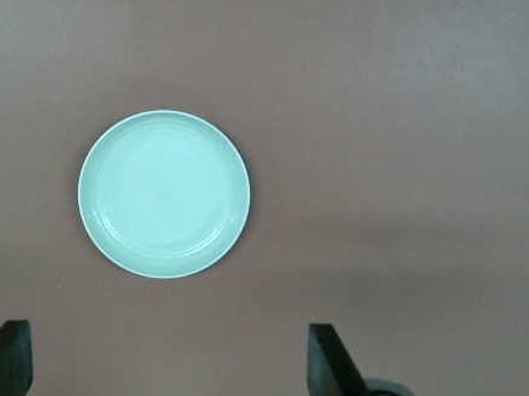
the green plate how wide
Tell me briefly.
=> The green plate measures 20.0 centimeters across.
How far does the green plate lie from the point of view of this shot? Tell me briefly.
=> The green plate has a depth from the camera of 56.5 centimeters.
